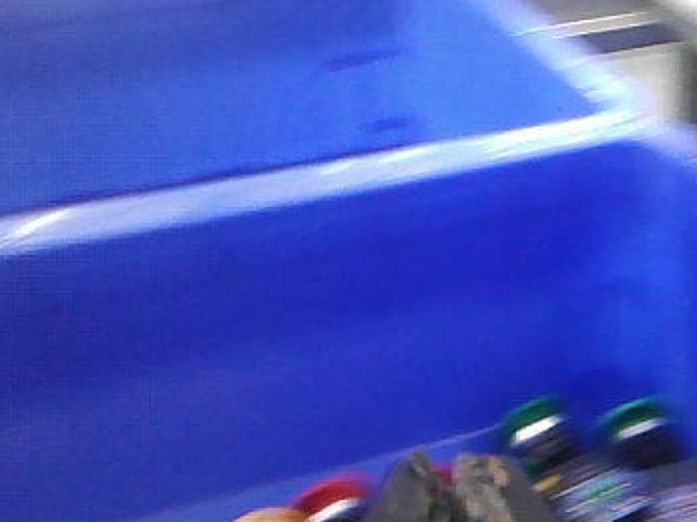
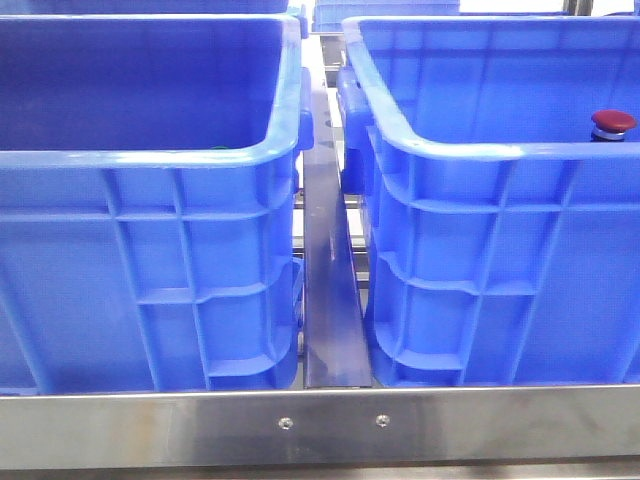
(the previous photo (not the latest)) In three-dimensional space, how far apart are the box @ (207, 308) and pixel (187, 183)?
Approx. 301 millimeters
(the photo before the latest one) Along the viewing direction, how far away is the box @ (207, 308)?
Approx. 395 millimeters
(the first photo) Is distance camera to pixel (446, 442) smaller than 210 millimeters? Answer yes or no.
No
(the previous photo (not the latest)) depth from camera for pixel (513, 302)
Approx. 438 millimeters
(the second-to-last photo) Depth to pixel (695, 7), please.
Approx. 1012 millimeters
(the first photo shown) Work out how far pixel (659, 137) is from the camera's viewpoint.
Approx. 411 millimeters
